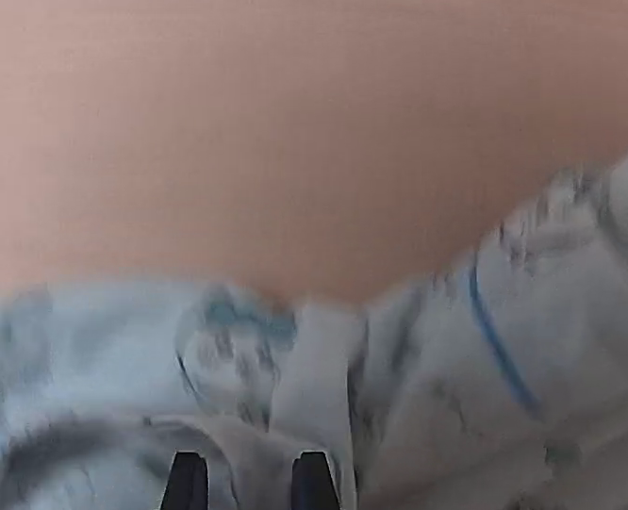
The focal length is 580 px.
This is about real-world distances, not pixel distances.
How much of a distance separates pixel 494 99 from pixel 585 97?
2.9 centimetres

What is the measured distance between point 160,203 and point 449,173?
9.0 centimetres

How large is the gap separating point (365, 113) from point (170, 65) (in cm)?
6.9

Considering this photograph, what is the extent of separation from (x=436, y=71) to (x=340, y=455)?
0.378 ft

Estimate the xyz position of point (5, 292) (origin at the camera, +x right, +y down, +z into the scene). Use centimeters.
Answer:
(-11.1, 1.2, 19.0)

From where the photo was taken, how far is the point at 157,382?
164 mm

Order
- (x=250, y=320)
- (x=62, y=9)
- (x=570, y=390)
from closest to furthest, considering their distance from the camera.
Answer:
(x=570, y=390)
(x=250, y=320)
(x=62, y=9)

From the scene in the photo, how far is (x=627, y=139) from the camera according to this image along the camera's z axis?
15.7cm

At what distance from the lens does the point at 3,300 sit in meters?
0.187

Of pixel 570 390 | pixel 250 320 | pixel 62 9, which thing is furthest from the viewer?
pixel 62 9

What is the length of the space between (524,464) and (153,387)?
107mm

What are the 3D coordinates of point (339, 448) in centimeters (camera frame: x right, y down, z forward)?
(0.7, 4.9, 14.2)

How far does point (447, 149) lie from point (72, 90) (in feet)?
0.437

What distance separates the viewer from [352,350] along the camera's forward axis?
0.500 ft

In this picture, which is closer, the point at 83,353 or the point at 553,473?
the point at 553,473

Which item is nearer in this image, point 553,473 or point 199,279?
point 553,473

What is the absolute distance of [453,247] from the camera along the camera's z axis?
0.532 ft

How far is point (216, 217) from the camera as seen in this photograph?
17.8cm

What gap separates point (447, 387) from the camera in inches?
5.55

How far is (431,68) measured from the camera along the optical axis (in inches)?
6.76

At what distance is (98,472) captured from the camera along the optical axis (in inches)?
6.34

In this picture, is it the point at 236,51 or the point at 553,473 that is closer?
the point at 553,473

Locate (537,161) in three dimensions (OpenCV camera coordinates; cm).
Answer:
(6.5, -2.8, 16.2)
